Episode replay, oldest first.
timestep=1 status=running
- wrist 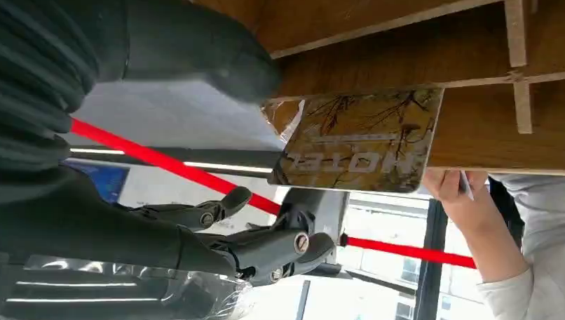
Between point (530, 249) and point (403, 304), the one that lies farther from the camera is point (403, 304).
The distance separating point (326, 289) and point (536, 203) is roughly 10.4 feet.
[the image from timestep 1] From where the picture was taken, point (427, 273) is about 9.7 feet away.
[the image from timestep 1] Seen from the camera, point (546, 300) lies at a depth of 2.0 feet.
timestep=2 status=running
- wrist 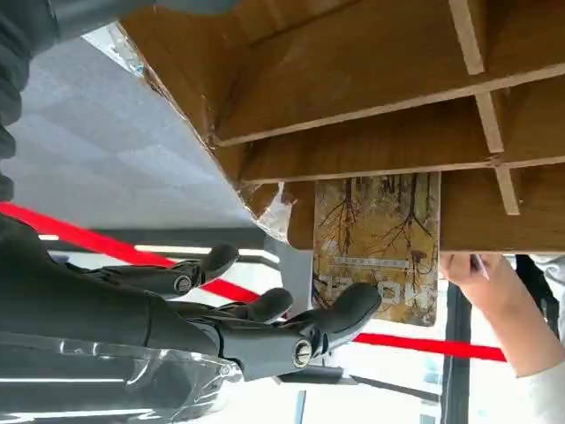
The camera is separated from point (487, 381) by 9.7 feet.
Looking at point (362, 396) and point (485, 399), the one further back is point (362, 396).
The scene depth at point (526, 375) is 2.2 feet.
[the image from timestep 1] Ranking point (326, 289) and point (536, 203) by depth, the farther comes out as point (326, 289).
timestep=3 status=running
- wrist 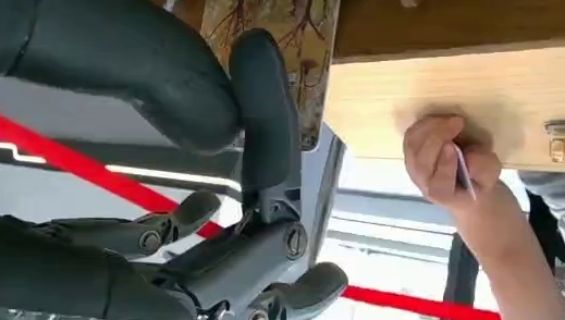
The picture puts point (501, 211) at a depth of 2.0 feet.
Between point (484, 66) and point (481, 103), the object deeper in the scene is point (481, 103).
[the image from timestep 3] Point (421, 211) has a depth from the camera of 11.3 feet.
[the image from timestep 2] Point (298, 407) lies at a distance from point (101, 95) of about 10.2 feet.
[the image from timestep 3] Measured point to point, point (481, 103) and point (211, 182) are 9.7 feet apart.
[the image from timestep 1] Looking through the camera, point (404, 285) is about 10.3 feet away.
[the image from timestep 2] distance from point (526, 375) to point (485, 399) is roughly 9.0 feet
